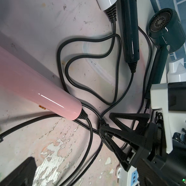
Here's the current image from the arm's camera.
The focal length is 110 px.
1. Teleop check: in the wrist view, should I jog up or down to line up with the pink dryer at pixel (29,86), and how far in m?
In tool coordinates, the vertical delta from the gripper's pointing axis to the pink dryer at pixel (29,86) is 0.043 m up.
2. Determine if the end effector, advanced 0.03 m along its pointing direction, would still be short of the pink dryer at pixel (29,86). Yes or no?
yes
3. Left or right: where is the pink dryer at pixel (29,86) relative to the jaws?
Relative to the end effector, the pink dryer at pixel (29,86) falls on the left.
